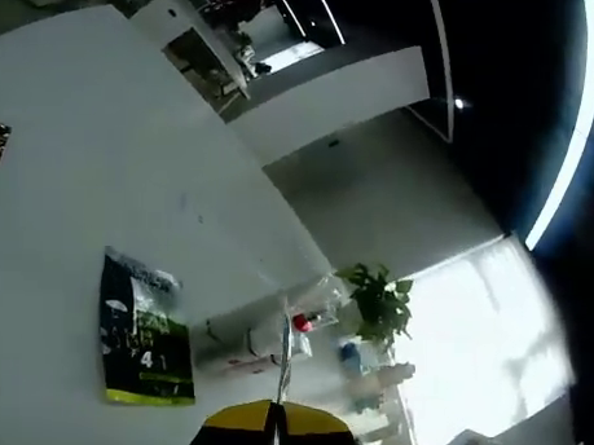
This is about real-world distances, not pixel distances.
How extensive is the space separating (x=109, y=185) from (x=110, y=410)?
0.826ft

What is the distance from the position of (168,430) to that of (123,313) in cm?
12.3

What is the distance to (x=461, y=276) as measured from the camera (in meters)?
2.252

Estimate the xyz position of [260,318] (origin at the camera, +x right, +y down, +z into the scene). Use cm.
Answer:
(-3.7, 9.8, 26.6)

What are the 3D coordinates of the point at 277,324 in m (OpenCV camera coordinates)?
(-0.019, 0.102, 0.262)

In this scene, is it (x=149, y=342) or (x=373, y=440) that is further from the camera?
(x=373, y=440)

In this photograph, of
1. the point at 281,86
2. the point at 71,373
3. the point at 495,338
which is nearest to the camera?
the point at 71,373

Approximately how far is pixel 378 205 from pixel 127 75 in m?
2.739

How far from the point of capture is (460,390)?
1.747m

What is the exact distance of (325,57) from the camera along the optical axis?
2.525 m

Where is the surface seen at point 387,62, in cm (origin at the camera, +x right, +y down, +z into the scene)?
(89.0, -162.3, 227.4)

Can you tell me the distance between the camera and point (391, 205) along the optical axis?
283.3 cm

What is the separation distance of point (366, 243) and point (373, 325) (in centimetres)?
177.1

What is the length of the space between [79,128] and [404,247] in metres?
2.697

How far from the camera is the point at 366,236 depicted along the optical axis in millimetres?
2752

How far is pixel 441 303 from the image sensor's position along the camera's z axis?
2.200 metres

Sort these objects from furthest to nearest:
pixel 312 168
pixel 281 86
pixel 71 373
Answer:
pixel 312 168 → pixel 281 86 → pixel 71 373

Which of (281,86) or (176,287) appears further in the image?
(281,86)

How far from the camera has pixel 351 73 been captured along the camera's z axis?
2.330 metres

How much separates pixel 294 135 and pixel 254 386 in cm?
265.3

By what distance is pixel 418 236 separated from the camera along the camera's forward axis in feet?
8.455

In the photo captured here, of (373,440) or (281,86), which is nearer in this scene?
(373,440)

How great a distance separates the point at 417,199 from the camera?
108.80 inches
